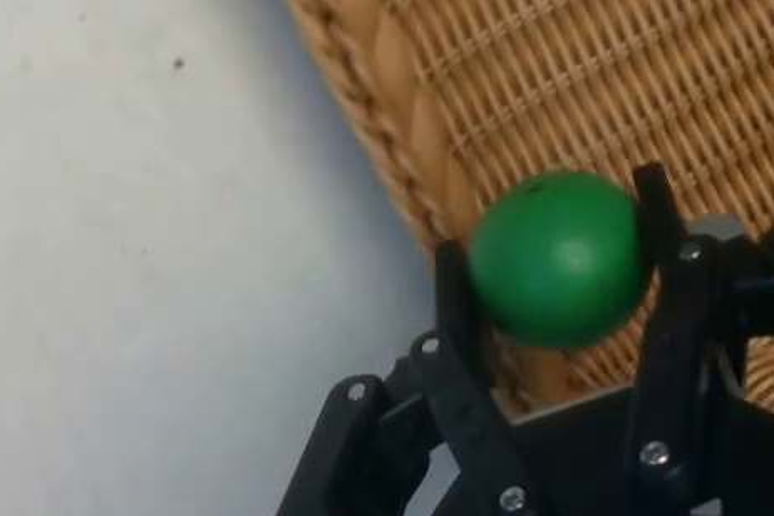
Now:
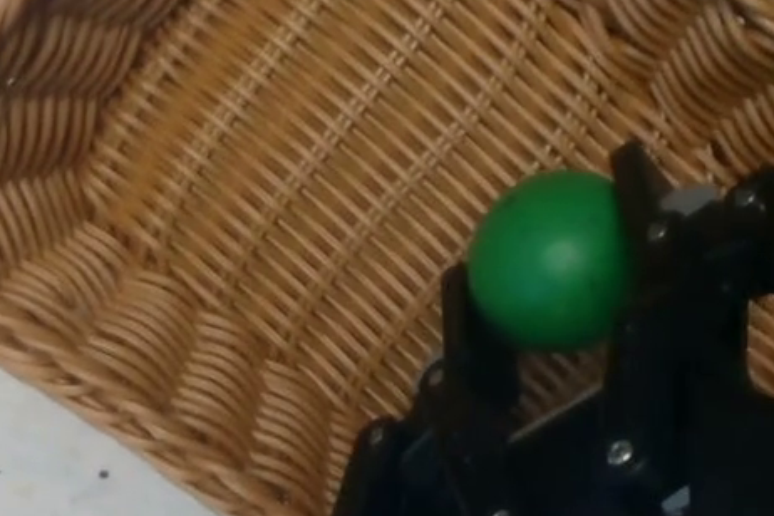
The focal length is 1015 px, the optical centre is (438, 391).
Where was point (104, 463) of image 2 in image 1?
[184, 53]
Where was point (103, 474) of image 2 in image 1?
[178, 64]
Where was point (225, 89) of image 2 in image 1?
out of view
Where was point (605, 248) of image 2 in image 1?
moved
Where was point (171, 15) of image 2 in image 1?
out of view
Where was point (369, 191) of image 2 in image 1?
out of view
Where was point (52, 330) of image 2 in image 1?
out of view
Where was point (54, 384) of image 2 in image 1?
out of view
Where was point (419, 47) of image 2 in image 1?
out of view
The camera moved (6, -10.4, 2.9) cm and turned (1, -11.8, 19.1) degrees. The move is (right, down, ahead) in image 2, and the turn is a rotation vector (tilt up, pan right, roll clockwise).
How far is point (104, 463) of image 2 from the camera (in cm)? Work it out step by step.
In image 1: (184, 53)
Lens distortion: small
Corrected for the turn = (184, 53) rotated by (-1, 11.8, -19.1) degrees = (307, 148)
Disparity in y = 148 − 463 = -315 px
Pixels from centre = 148 − 391 = -243 px
Depth = (focal length × move down − pixels from centre × move ahead) / disparity = (1015 × (-10.4) − (-243) × 2.9) / (-315) = (-10556 − (-704.7)) / (-315) = -9851.3 / (-315) = 31.3 cm
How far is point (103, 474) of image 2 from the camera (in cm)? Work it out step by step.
In image 1: (178, 64)
Lens distortion: small
Corrected for the turn = (178, 64) rotated by (-1, 11.8, -19.1) degrees = (305, 160)
Disparity in y = 160 − 474 = -314 px
Pixels from centre = 160 − 391 = -231 px
Depth = (focal length × move down − pixels from centre × move ahead) / disparity = (1015 × (-10.4) − (-231) × 2.9) / (-314) = (-10556 − (-669.9)) / (-314) = -9886.1 / (-314) = 31.5 cm
